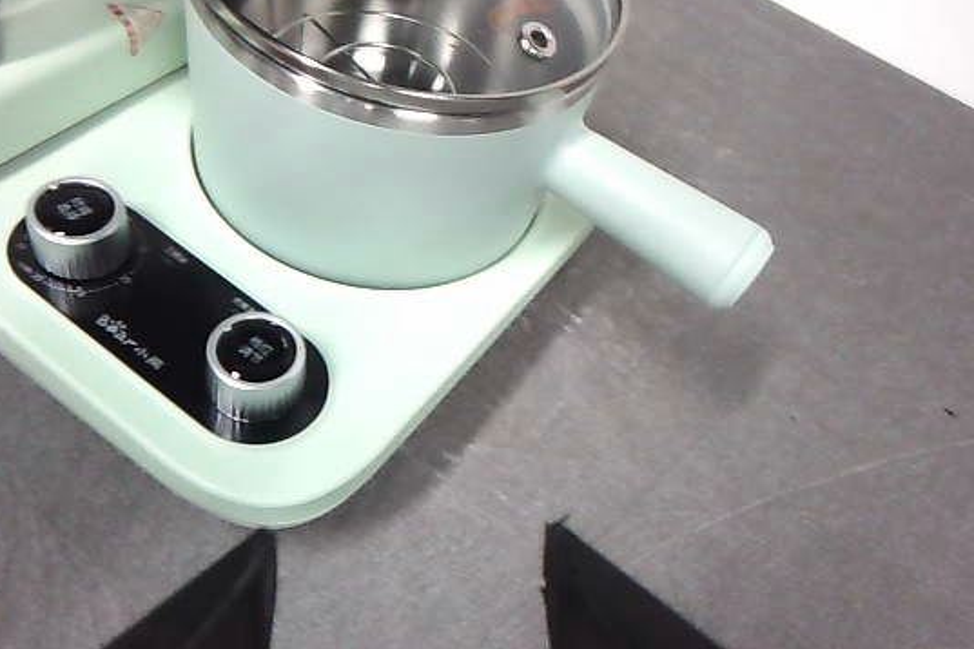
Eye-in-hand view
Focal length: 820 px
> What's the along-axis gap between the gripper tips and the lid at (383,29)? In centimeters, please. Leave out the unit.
27.7
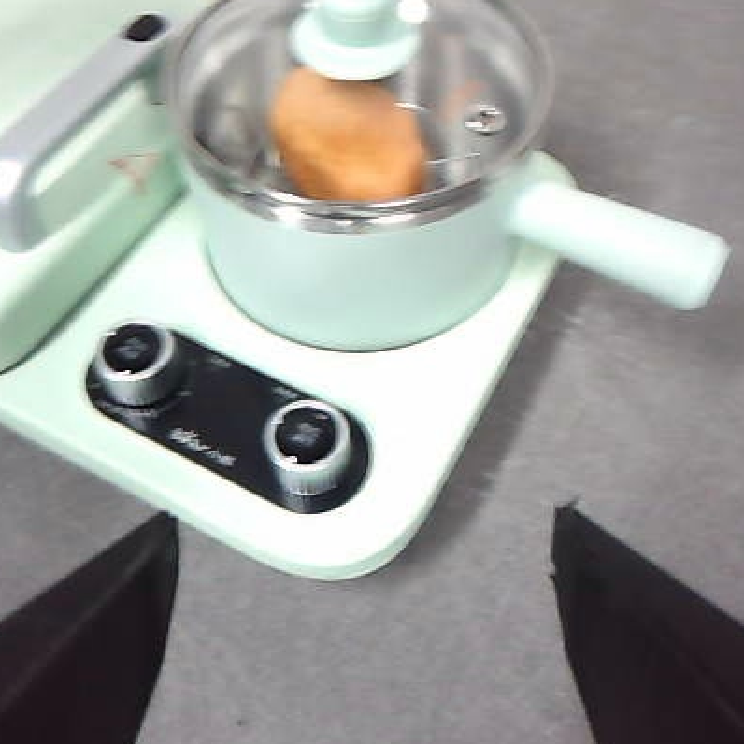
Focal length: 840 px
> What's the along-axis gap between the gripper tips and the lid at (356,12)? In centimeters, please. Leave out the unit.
23.3
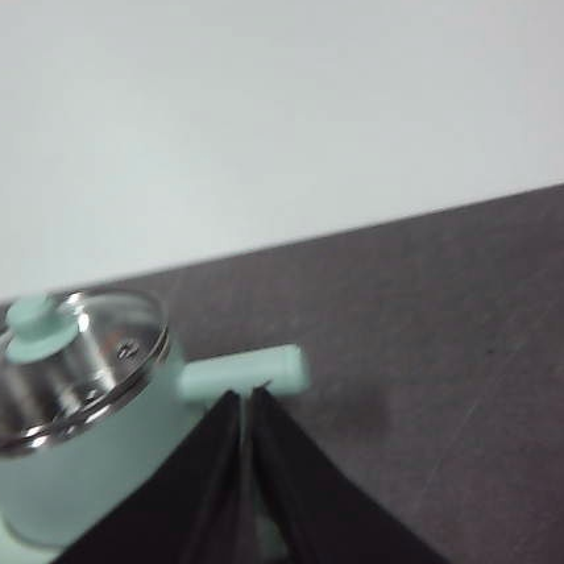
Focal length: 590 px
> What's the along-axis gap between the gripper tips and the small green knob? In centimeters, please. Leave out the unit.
23.4
